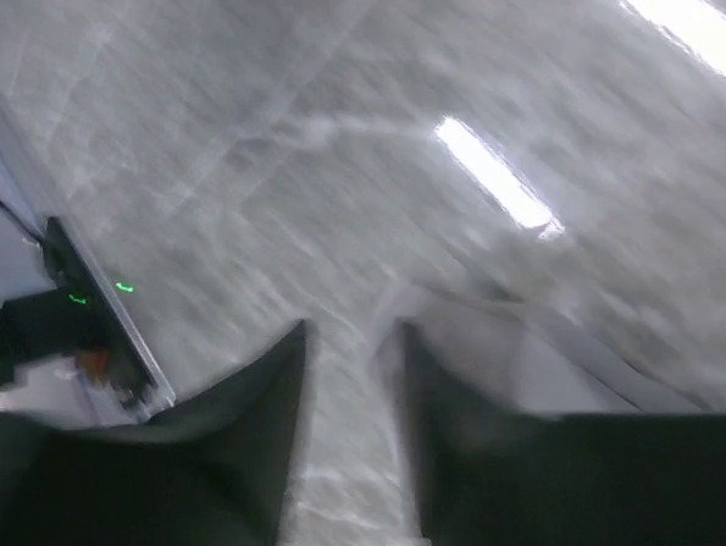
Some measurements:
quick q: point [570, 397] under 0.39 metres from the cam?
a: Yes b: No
a
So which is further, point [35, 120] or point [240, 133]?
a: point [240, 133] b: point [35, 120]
b
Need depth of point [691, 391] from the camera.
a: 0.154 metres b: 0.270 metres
a
